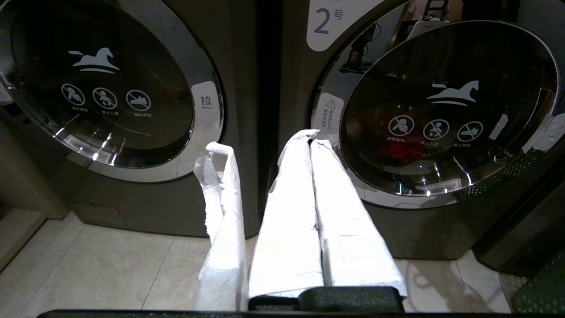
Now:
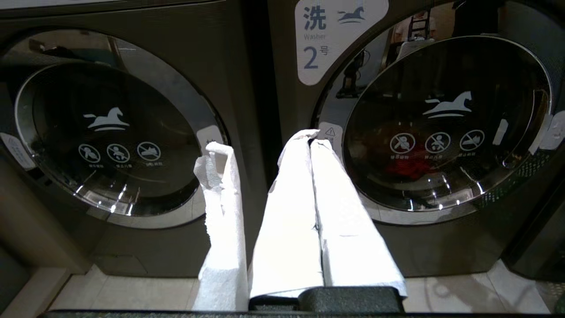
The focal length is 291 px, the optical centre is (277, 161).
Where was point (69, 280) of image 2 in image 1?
[44, 224]
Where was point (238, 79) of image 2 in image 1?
[242, 34]
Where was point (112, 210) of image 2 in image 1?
[94, 158]
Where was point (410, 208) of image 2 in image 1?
[398, 192]
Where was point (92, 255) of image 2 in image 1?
[69, 201]
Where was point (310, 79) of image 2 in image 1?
[318, 44]
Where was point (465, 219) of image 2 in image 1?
[446, 209]
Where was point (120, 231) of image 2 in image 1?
[101, 181]
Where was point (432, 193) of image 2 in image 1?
[422, 179]
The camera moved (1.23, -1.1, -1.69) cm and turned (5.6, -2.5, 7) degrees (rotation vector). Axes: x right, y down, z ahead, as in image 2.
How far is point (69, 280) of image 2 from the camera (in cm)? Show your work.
Match in image 1: (44, 224)
Lens distortion: small
Without the rotation = (44, 224) rotated by (-5.6, 2.5, -7) degrees = (68, 279)
Parallax in x = 68 - 69 = -1 px, too small to triangulate
Estimated depth ≈ 113.1 cm
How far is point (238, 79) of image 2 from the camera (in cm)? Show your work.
Match in image 1: (242, 34)
Lens distortion: small
Without the rotation = (242, 34) rotated by (-5.6, 2.5, -7) degrees = (243, 71)
Parallax in y = 71 - 79 = -8 px, too small to triangulate
Estimated depth ≈ 59.1 cm
